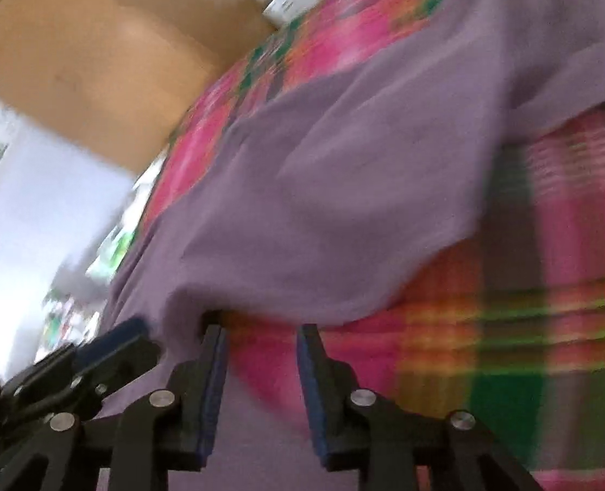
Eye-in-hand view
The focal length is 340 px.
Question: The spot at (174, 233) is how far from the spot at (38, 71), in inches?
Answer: approx. 43.1 in

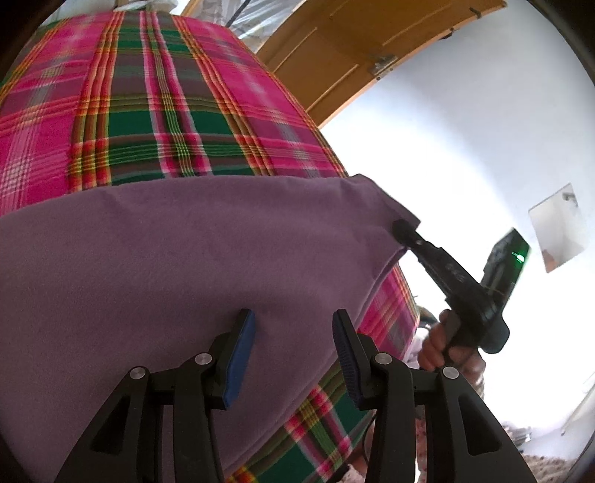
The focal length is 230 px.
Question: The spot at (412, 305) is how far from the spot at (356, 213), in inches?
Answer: approx. 6.6 in

